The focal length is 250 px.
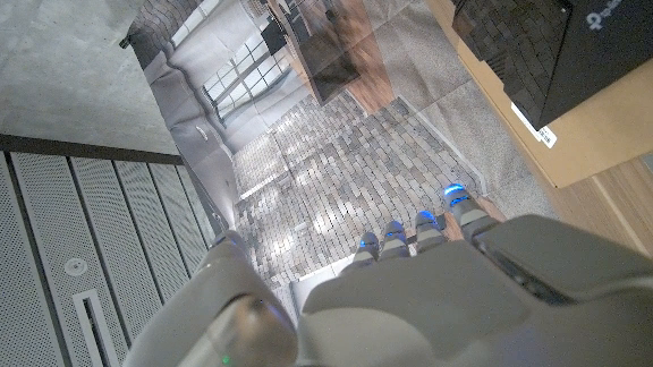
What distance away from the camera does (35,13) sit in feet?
2.577

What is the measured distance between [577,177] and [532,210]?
1.080 ft

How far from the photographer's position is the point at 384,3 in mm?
635

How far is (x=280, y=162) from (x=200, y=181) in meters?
0.320

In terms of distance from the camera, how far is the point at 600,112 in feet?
0.638

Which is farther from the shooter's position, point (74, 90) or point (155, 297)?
point (155, 297)

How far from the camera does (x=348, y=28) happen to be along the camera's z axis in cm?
66.6

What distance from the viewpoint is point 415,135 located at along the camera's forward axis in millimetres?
615

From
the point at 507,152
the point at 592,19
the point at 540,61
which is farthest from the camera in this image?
the point at 507,152

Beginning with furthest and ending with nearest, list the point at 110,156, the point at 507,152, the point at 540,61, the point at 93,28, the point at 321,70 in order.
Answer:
the point at 110,156
the point at 93,28
the point at 321,70
the point at 507,152
the point at 540,61

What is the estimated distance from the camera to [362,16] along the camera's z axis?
65.4 centimetres

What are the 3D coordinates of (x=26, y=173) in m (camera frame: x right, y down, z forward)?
(-1.322, -0.038, 1.068)

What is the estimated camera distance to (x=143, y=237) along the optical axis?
136.0cm

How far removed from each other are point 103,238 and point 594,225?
1717mm

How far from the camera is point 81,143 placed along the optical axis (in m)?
1.306

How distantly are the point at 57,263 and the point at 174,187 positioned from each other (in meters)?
0.751

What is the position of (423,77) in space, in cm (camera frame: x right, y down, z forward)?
(22.4, -22.5, 60.4)

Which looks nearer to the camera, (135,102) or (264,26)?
(264,26)

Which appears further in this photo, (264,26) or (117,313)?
(117,313)

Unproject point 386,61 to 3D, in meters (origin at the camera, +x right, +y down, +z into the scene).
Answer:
(0.144, -0.273, 0.634)

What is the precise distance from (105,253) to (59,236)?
7.17 inches

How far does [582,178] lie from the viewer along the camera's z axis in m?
0.252

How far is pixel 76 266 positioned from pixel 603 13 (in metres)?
1.590
